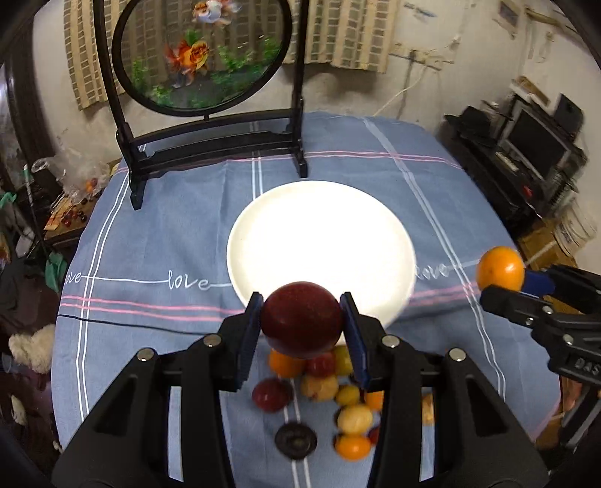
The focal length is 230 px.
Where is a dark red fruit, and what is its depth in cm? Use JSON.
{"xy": [301, 319], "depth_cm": 9.6}
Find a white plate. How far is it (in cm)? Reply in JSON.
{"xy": [263, 225], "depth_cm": 33.6}
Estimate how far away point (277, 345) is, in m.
0.099
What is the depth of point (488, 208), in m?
0.415
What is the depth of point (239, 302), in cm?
27.8
